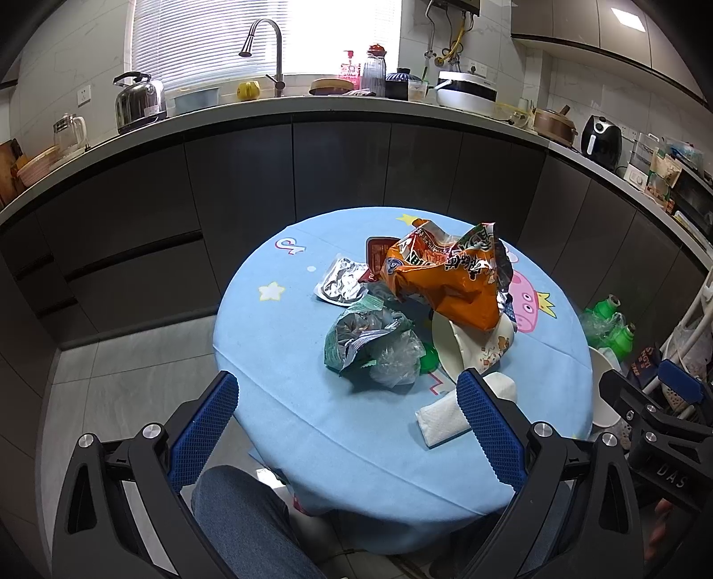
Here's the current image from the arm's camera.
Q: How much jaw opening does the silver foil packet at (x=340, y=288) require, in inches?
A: 2.5
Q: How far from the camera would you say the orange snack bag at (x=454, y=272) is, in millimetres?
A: 248
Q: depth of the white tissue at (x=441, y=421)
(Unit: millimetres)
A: 218
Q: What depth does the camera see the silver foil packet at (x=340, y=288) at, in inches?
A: 14.1
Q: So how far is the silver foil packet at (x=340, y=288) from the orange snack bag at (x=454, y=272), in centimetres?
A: 15.8
